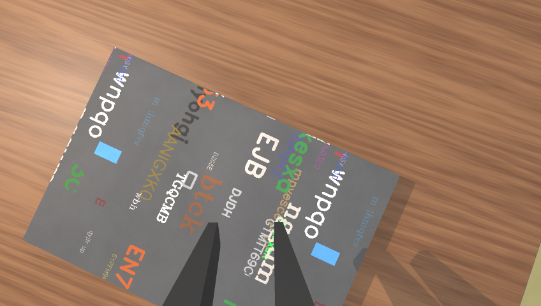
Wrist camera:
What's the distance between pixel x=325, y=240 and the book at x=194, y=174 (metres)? 0.113 m.
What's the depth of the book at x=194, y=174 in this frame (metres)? 0.254 m.
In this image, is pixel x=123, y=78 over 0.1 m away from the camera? Yes.
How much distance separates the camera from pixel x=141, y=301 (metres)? 0.275 m.
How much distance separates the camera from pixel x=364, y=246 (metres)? 0.248 m.
